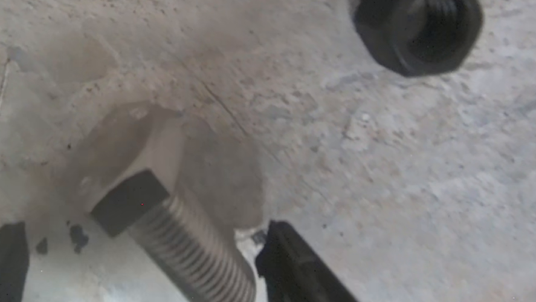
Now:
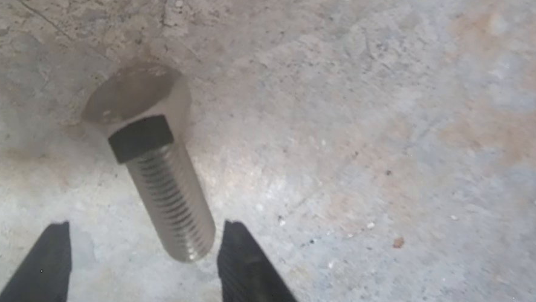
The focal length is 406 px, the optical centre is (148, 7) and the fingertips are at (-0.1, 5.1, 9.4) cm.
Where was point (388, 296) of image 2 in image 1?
out of view
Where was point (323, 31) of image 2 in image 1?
[502, 172]
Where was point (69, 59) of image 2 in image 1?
[239, 154]
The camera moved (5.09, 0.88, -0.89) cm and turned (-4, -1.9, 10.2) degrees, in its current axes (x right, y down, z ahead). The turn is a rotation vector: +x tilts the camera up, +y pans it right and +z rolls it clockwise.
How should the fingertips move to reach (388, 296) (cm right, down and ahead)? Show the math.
Same point in image 1: out of view, so can't triangulate
Estimated depth ≈ 13.4 cm
Right of the camera ≈ 8.0 cm
Down from the camera ≈ 8.9 cm
From the fingertips = (right, down, depth) − fingertips = (8.0, 8.9, 13.4) − (-0.1, 5.1, 9.4) = (8.1, 3.8, 4.0) cm
Between the fingers? no
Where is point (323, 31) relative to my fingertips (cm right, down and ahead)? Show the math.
Same point in image 1: (502, 172)
Lens distortion: small
Corrected for the turn = (502, 172) rotated by (4, 1.9, -10.2) degrees = (540, 78)
Shift in x = 540 − 323 = 217 px
Pixels from centre = 540 − 148 = 392 px
Depth = (focal length × move right − pixels from centre × move ahead) / shift = (406 × 5.09 − 392 × (-0.89)) / 217 = (2066.54 − (-348.88)) / 217 = 2415.42 / 217 = 11.1 cm
Right of the camera = (x − centre x) × depth / focal length = (323 − 148) × 11.1 / 406 = 4.8 cm
Down from the camera = (y − centre y) × depth / focal length = (31 − 7) × 11.1 / 406 = 0.7 cm
From the fingertips = (right, down, depth) − fingertips = (4.8, 0.7, 11.1) − (-0.1, 5.1, 9.4) = (4.9, -4.4, 1.7) cm
Between the fingers? no
